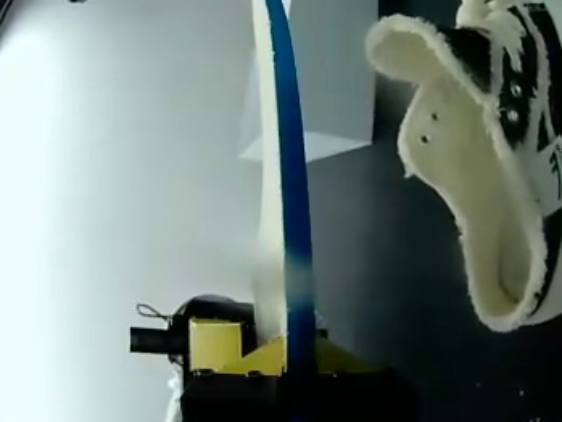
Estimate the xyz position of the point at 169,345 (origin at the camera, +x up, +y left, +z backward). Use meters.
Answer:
(-0.085, 0.072, -0.197)

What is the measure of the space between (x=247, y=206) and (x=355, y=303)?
1.21 meters

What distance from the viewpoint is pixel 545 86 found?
0.444 feet

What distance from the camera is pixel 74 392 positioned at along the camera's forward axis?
4.278 ft

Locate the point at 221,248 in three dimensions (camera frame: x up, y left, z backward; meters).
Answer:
(-0.176, 0.281, -1.581)

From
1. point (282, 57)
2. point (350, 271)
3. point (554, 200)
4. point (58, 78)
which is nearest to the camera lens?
point (282, 57)

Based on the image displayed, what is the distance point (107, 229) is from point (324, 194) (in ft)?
4.06

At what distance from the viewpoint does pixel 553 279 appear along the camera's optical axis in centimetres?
13.8

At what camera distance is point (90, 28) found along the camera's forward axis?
1484 millimetres

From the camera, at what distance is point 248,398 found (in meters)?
0.07

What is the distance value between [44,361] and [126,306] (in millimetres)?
580

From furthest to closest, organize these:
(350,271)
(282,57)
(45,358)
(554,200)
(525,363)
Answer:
1. (45,358)
2. (350,271)
3. (525,363)
4. (554,200)
5. (282,57)

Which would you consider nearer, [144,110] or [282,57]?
[282,57]

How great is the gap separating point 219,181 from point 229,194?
0.08 meters

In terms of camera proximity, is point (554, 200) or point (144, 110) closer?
point (554, 200)

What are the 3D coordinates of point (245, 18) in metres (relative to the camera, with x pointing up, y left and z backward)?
(1.066, 0.209, -1.670)

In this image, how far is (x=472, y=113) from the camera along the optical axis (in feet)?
0.63

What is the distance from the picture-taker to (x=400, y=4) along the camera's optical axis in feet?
1.27

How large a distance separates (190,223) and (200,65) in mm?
805

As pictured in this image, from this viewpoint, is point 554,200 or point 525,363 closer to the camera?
point 554,200

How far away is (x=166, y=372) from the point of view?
145.5cm

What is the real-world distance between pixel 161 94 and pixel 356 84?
4.525 feet

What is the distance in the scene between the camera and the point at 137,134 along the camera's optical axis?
5.004 ft
